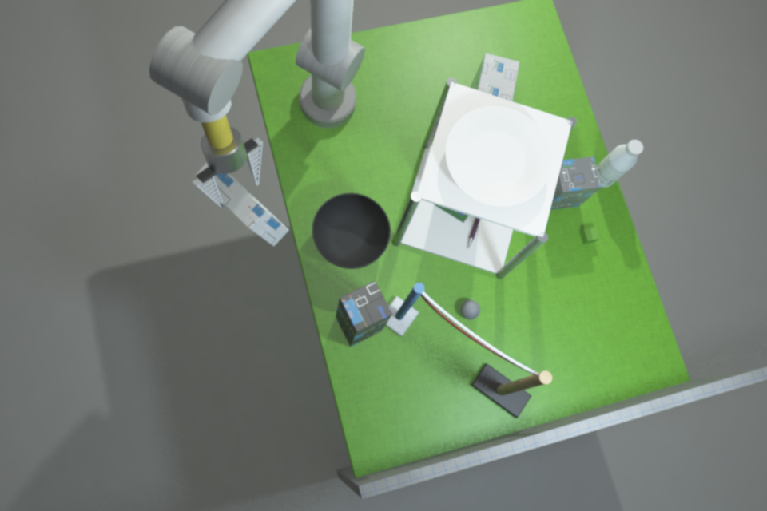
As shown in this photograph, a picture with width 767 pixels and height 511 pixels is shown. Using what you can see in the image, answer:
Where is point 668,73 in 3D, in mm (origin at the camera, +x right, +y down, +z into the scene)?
(921, -590, 2379)

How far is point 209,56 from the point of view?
1021 millimetres

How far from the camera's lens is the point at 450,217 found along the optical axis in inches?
59.32

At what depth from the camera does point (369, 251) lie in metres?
1.468

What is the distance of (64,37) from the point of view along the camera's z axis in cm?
219.7

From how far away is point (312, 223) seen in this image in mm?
1424

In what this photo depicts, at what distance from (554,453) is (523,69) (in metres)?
1.057

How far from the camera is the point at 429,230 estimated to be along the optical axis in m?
1.495

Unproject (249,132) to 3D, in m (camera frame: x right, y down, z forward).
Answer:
(-0.397, -0.363, 2.180)

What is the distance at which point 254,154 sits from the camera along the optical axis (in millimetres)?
1261

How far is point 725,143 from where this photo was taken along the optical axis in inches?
91.93

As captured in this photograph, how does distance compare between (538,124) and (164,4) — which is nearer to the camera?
(538,124)

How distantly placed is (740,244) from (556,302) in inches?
42.02

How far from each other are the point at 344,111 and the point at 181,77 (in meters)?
0.533

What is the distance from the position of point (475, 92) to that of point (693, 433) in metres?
1.338

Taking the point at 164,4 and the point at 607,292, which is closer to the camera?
the point at 607,292

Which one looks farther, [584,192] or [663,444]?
[663,444]
